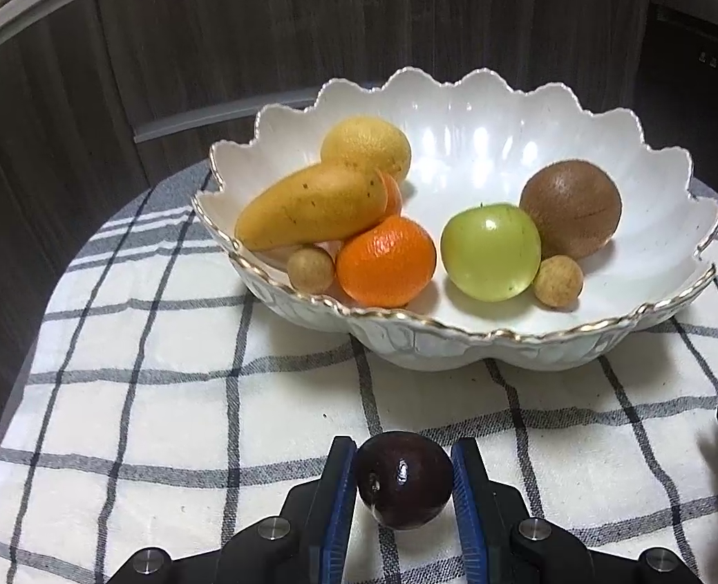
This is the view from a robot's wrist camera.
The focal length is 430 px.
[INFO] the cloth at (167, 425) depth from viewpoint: 176 millimetres.
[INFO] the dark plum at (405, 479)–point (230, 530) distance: 85 millimetres.
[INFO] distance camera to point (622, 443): 147 millimetres.
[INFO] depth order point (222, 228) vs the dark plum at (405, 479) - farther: Point (222, 228).
